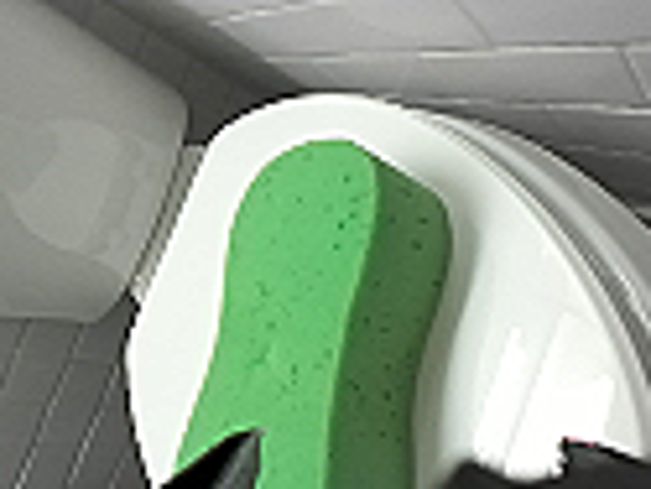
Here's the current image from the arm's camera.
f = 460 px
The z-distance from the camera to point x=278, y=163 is 25.9 cm.
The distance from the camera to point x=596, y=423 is 17.6 cm.
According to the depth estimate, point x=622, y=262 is 21.1 cm from the camera.
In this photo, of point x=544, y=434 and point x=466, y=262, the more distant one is point x=466, y=262.
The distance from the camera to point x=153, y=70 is 66.7 cm.
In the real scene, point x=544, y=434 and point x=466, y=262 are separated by 8.5 cm, point to point.
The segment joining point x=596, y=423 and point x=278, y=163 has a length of 19.4 cm.
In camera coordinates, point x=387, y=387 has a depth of 21.6 cm.
